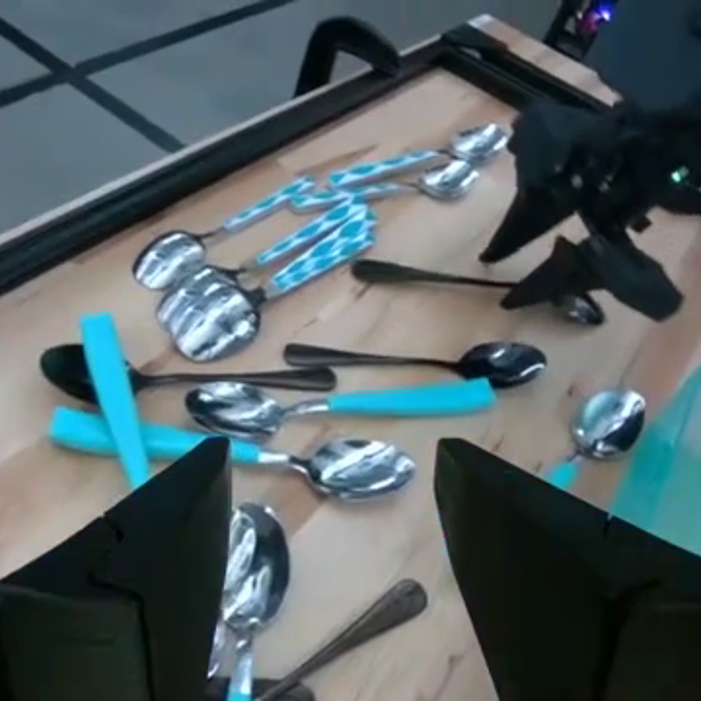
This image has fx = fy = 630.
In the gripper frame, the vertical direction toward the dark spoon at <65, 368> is down.
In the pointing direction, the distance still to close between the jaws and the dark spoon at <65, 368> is 216 mm.
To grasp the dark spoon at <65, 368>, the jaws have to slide left.
